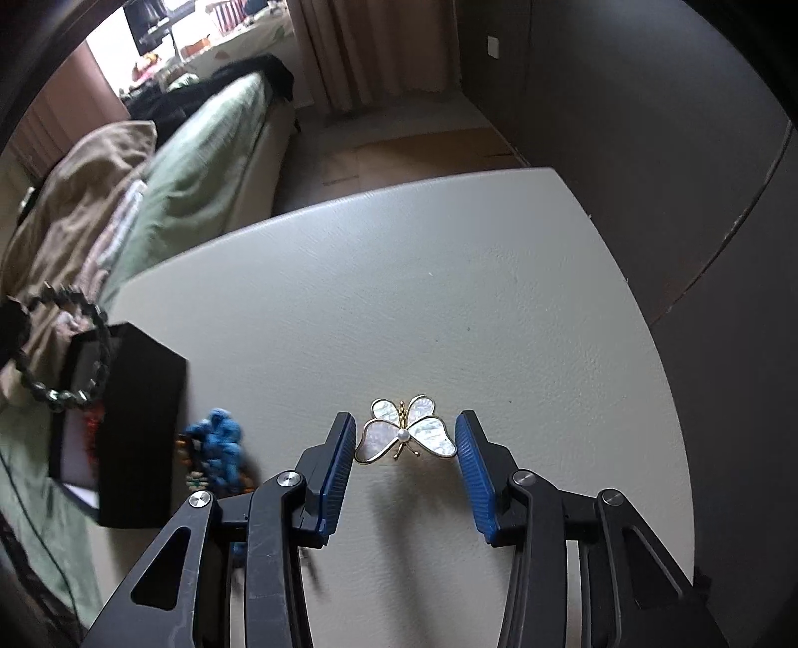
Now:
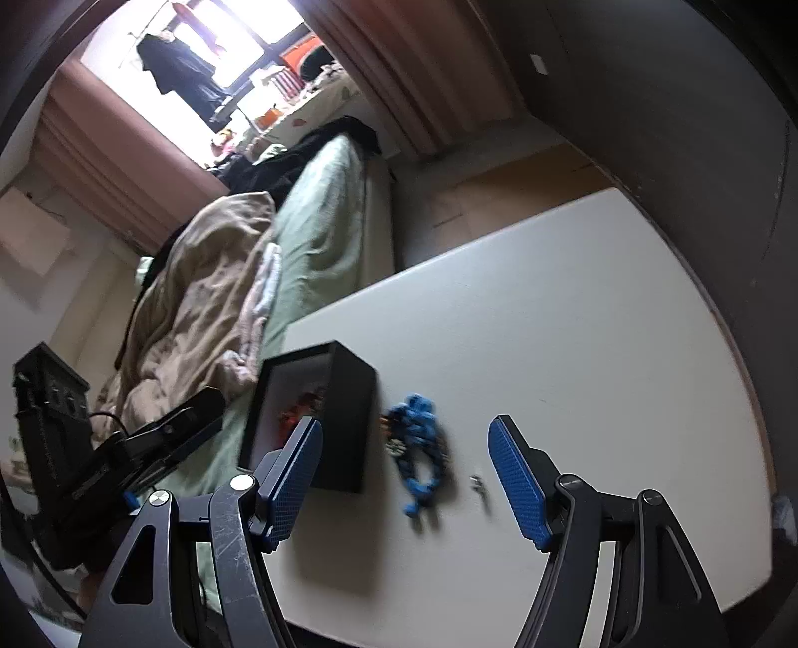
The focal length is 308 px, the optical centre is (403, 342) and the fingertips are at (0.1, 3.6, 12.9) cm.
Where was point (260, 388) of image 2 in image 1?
[66, 373]
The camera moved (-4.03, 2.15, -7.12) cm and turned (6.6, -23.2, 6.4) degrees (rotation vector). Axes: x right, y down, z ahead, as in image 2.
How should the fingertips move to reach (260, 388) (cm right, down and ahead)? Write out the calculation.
Match in image 1: (66, 373)
Lens distortion: too large to triangulate
Depth by eye ≈ 27.8 cm
Right of the camera ≈ -14.0 cm
Down from the camera ≈ 4.4 cm
From the fingertips = (right, down, depth) - fingertips = (-14.0, 4.4, 27.8) - (0.1, 3.6, 12.9) = (-14.1, 0.8, 14.9) cm
Between the fingers? no
